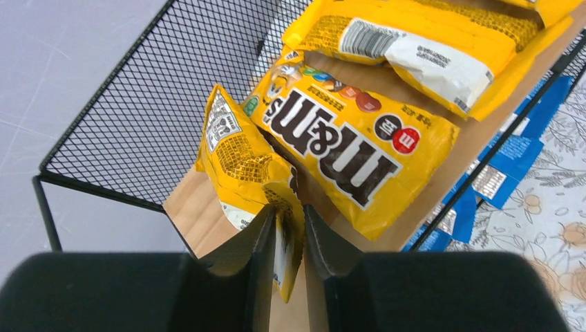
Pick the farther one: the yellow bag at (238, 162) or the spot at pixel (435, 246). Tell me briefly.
The spot at pixel (435, 246) is deeper.

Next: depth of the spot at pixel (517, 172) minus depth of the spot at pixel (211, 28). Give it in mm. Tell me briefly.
Something like -185 mm.

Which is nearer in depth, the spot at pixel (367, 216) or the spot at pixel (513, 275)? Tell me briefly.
That's the spot at pixel (513, 275).

